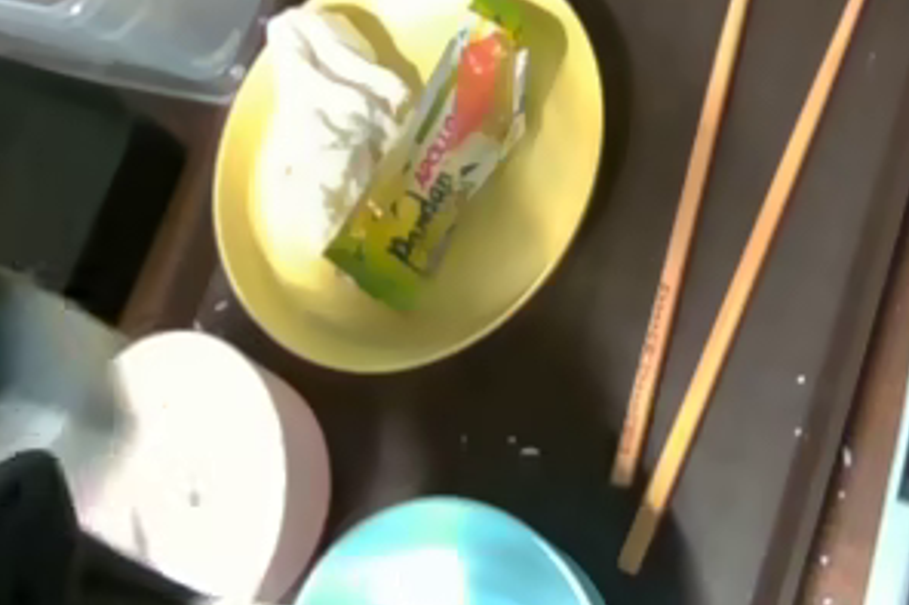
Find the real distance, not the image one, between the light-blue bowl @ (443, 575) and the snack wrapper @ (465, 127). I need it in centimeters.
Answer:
They're about 17.2 centimeters apart.
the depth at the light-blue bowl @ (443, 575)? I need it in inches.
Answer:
13.0 inches or so.
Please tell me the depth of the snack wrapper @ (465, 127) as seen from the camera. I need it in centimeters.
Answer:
It's roughly 41.1 centimeters from the lens.
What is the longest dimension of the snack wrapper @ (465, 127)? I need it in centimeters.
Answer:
around 12.7 centimeters
